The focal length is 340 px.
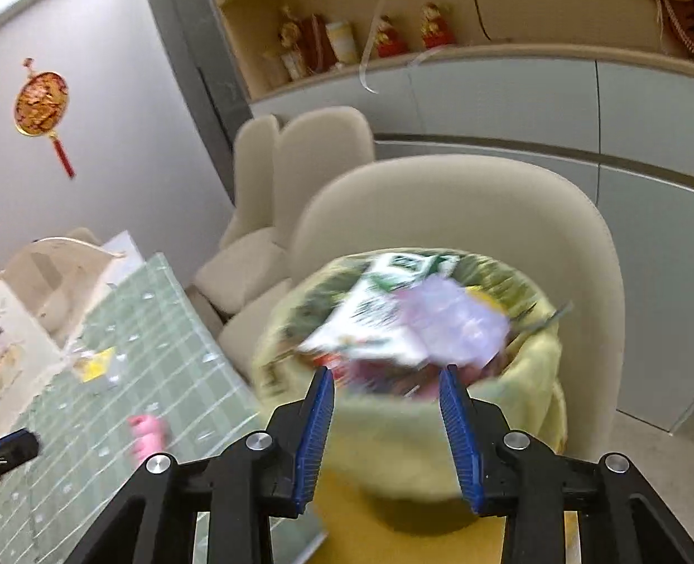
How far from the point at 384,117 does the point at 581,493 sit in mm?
890

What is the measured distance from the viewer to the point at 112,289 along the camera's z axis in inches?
27.24

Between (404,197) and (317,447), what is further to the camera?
(404,197)

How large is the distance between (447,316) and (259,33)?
1441 mm

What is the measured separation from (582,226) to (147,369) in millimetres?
529

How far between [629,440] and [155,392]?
1.175 metres

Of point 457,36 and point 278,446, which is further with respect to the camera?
point 457,36

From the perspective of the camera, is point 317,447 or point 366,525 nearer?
point 317,447

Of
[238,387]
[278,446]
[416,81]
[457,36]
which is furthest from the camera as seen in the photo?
[457,36]

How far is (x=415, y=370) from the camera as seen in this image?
0.639 feet

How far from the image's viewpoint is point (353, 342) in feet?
0.720

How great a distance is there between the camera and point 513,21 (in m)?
0.612

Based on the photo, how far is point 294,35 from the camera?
3.656 ft

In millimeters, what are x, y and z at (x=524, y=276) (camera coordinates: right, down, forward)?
(150, -5, 265)

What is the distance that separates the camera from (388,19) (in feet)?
2.762

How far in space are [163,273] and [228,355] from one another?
370 mm

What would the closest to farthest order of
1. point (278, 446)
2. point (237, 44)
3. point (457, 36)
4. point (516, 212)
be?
1. point (278, 446)
2. point (516, 212)
3. point (457, 36)
4. point (237, 44)

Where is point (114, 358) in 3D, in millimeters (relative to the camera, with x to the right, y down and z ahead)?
(-351, 109, 419)

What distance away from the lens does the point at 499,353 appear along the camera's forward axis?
200mm

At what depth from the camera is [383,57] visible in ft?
3.007

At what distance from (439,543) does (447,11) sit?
3.797ft

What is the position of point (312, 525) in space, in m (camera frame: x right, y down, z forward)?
(-0.041, 0.238, 0.278)

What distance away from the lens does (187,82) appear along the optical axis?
5.080 feet
